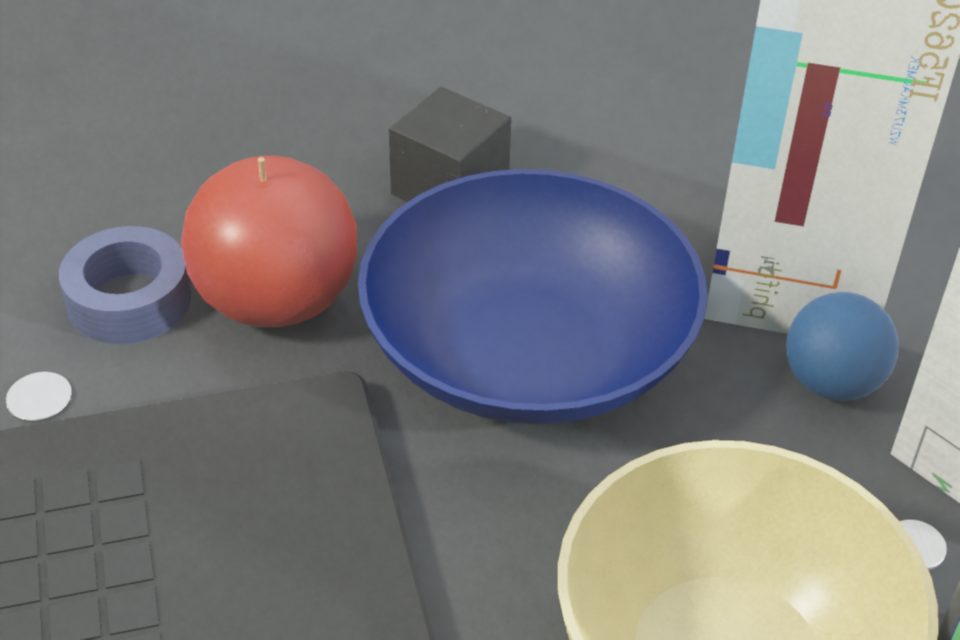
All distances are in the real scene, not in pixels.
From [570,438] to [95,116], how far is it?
0.976ft

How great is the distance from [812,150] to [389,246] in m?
0.174

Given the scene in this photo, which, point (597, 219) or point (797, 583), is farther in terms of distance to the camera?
point (597, 219)

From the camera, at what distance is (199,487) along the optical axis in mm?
533

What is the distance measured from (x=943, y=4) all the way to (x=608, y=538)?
0.212 meters

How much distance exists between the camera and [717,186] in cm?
67.7

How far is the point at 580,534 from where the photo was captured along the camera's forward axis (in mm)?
483

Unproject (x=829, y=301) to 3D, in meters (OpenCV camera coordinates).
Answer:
(0.135, -0.007, 0.565)

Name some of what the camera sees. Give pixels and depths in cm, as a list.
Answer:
- cube (446,143): 63.4 cm

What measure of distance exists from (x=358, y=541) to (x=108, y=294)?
158mm

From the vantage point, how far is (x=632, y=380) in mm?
573

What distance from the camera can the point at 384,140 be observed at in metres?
0.697

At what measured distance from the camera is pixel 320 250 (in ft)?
1.872

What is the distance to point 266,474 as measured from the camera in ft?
1.763

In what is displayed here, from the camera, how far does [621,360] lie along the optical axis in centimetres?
59.0

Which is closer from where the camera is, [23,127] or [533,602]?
[533,602]

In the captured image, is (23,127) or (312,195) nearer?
(312,195)

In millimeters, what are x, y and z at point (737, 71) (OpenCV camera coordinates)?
(130, -126, 742)
